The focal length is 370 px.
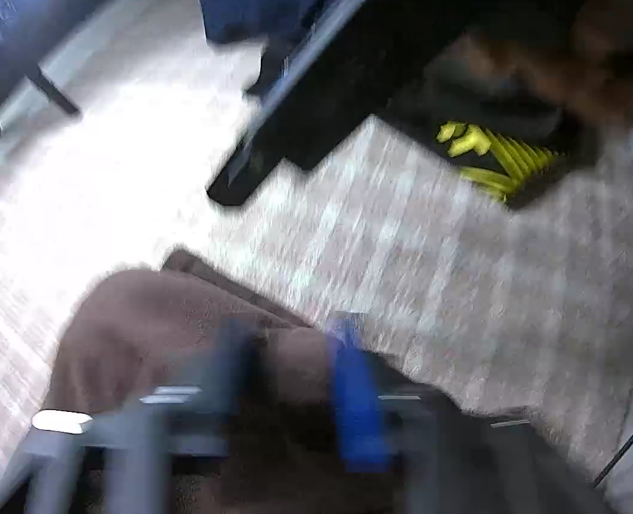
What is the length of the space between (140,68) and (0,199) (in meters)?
0.221

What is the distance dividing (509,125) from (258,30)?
0.245 m

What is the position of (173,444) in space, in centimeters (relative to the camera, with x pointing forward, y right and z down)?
(6.4, -2.8, 3.9)

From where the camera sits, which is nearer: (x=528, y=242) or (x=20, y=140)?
(x=528, y=242)

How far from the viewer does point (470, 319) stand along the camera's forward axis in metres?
0.191

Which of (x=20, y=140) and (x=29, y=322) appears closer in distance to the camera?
(x=29, y=322)

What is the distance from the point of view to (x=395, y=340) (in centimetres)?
19.2

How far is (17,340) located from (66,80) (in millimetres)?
354

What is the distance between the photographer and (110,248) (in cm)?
24.4

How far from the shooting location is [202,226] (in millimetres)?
239

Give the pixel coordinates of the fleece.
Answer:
(177,329)

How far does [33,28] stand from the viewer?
1.090 feet

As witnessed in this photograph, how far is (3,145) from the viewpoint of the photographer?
1.095 ft

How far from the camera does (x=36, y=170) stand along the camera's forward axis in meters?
0.300

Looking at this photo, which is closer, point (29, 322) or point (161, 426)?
point (161, 426)

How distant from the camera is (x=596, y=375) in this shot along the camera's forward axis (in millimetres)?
163

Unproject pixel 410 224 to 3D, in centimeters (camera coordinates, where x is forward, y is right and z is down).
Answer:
(21.9, 5.7, -1.9)
